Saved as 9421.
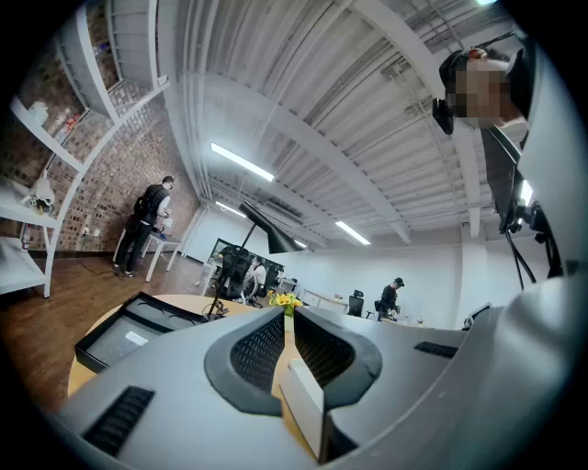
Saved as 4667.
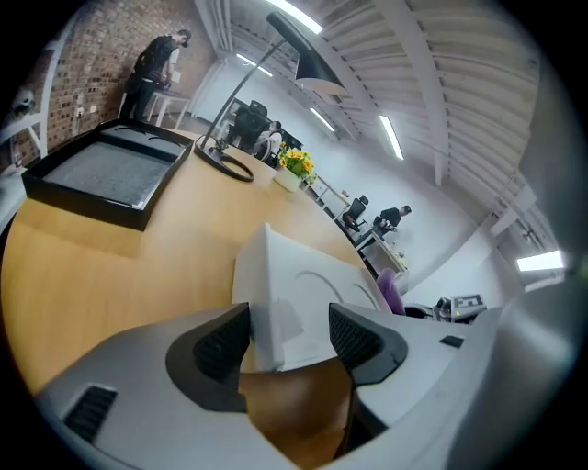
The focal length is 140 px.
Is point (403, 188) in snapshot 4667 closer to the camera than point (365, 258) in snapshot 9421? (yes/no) Yes.
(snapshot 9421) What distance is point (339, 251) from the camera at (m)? About 4.98 m.
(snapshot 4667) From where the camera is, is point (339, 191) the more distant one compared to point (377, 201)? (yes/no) Yes.
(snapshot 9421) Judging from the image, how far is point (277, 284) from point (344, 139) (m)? About 4.81 m.
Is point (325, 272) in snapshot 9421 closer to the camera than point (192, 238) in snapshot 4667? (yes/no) No.
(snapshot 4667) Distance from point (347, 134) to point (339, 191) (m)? About 2.46 m.
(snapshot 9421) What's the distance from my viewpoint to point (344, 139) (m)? About 1.74 m.
